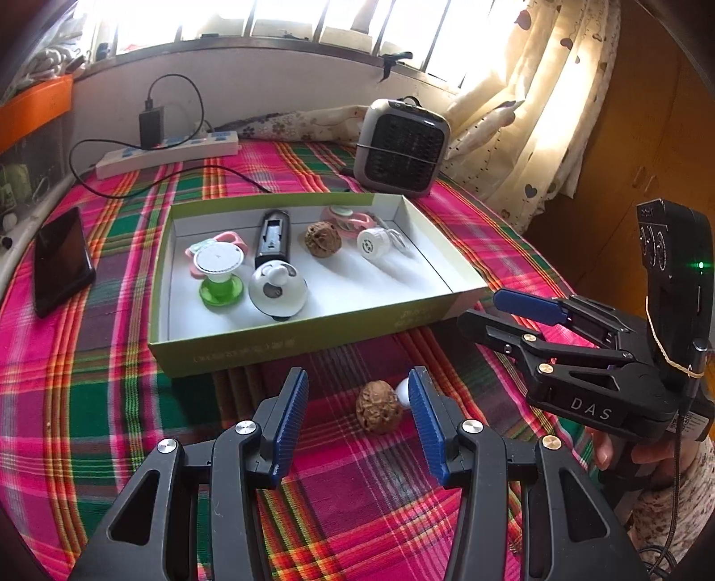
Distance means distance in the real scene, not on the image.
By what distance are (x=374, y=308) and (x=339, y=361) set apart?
43 mm

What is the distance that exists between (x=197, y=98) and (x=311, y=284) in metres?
0.48

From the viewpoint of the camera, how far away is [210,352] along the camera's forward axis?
5.05 inches

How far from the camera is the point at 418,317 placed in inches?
7.59

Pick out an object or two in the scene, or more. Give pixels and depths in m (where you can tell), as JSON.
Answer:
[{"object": "plaid cloth", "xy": [112, 402]}, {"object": "walnut", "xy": [379, 407], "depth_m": 0.131}, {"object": "box", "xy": [286, 344], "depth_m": 0.151}]

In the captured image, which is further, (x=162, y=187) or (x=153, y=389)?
(x=162, y=187)

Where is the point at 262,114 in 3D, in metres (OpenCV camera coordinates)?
(-0.189, -0.378, 0.431)

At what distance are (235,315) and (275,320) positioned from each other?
2.8cm

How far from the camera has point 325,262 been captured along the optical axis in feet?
0.76

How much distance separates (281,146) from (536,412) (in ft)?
1.77

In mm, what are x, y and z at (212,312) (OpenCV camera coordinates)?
(-98, 6, 169)

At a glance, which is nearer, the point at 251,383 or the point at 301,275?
the point at 251,383

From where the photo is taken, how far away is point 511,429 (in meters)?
0.17

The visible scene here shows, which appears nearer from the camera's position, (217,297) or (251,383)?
(251,383)

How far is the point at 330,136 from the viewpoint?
467mm

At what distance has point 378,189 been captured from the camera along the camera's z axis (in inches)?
14.22

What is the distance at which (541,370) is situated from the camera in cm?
9.5

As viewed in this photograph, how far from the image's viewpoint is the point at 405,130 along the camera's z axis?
0.30 metres
